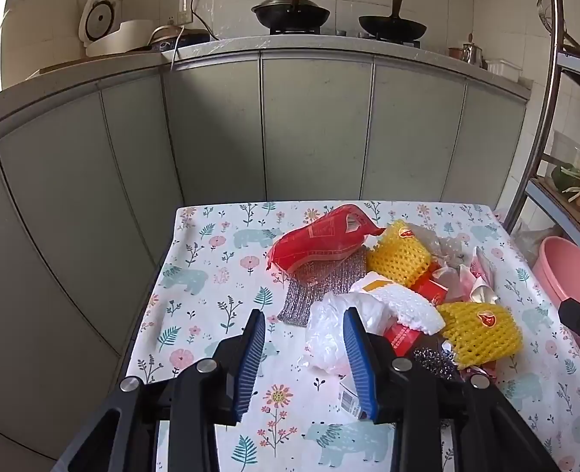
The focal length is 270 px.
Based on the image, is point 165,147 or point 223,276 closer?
point 223,276

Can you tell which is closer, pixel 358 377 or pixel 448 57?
pixel 358 377

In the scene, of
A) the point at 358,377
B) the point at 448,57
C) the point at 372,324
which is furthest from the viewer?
the point at 448,57

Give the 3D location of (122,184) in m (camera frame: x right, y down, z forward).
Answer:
(-0.495, -0.157, 0.662)

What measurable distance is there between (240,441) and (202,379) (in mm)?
135

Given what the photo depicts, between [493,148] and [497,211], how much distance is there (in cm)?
28.9

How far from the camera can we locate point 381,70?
0.771 meters

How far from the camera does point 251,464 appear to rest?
0.445ft

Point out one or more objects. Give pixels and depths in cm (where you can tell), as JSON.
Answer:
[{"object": "crumpled white plastic bag", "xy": [329, 332], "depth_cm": 18.4}, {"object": "white foam net", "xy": [411, 306]}, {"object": "red plastic bag", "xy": [321, 237], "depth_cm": 24.4}, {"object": "floral tablecloth", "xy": [222, 267], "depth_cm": 29.8}, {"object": "silver scrub cloth", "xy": [321, 284]}]

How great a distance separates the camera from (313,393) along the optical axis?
0.602 ft

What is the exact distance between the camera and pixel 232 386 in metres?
0.071

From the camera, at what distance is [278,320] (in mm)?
241

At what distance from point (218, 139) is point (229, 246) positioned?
767mm

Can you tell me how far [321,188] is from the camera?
3.554 feet

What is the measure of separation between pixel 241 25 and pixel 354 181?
109.2 cm

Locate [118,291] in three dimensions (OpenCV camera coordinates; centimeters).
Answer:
(-49.3, 14.9, 63.0)

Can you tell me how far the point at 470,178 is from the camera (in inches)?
39.21

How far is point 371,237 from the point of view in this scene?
1.097 feet
